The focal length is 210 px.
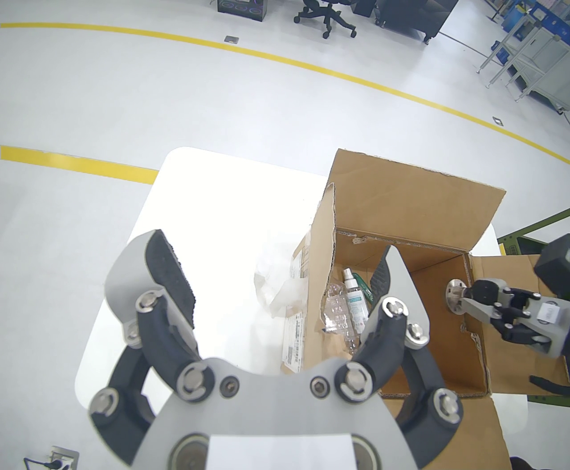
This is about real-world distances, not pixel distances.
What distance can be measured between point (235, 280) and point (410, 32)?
393.4 cm

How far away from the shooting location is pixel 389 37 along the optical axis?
2365 mm

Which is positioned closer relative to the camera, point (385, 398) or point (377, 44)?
point (385, 398)

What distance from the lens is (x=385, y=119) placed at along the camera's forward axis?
173.7cm

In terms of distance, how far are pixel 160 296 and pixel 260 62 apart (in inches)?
87.15

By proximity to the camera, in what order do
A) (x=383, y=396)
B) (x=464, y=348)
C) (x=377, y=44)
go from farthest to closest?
(x=377, y=44) → (x=464, y=348) → (x=383, y=396)

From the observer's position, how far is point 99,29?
5.191 ft

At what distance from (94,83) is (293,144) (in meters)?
1.46

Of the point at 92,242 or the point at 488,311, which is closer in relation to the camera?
the point at 488,311

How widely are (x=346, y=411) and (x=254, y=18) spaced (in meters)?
2.95

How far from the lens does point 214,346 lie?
398 millimetres

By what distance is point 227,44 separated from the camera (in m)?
1.75

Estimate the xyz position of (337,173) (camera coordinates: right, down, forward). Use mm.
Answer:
(88, -92, 309)

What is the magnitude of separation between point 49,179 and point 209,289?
1320mm

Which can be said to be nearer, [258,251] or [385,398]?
[385,398]

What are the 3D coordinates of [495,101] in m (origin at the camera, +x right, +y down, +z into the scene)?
(2.604, -1.618, 2.276)

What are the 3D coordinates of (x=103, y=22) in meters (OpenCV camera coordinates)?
(-1.531, -1.877, 1.623)

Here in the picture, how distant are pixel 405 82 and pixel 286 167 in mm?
1770

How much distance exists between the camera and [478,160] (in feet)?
5.80

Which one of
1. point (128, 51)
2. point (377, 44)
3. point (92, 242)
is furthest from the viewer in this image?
point (377, 44)

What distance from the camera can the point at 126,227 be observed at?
1044 mm

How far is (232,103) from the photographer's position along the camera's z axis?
1.50m

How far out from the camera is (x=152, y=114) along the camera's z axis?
133.6 centimetres
